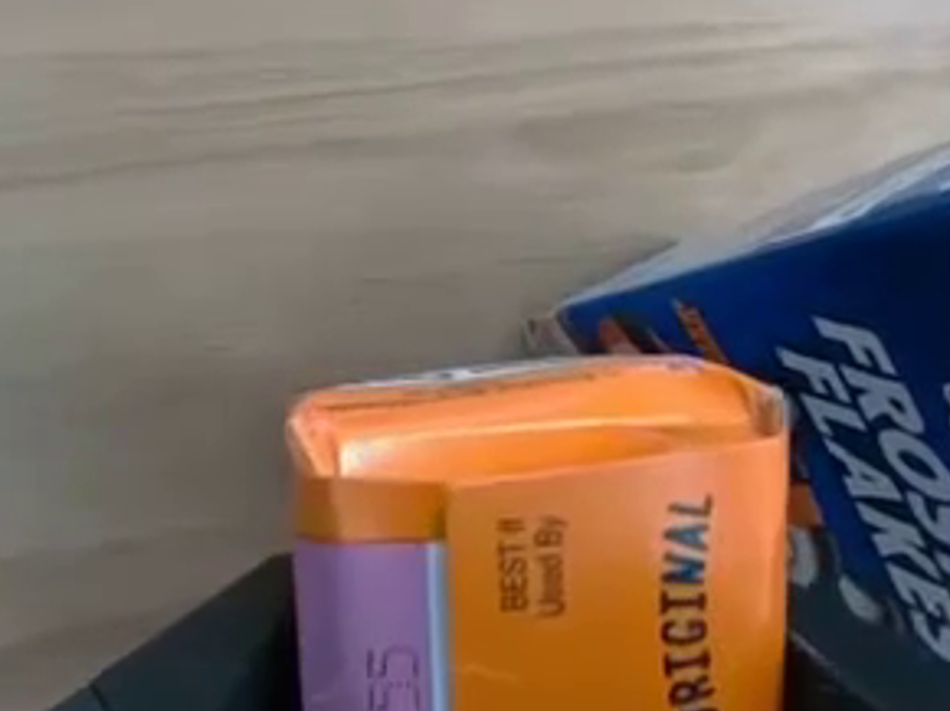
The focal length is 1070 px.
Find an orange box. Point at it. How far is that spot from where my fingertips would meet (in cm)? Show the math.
Where the fingertips would meet: pixel (521, 607), depth ≈ 11.0 cm
Orange box: pixel (542, 499), depth ≈ 7.8 cm
Forward = object depth - fingertip depth = 7.8 - 11.0 = -3.2 cm
Right of the fingertips ≈ -0.1 cm
Down from the fingertips ≈ -1.3 cm
Straight-line distance = sqrt(forward^2 + right^2 + down^2) = sqrt((-3.2)^2 + (-0.1)^2 + (-1.3)^2) = 3.5 cm
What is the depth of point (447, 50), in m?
0.209
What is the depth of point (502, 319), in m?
0.213
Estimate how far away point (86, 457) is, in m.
0.191
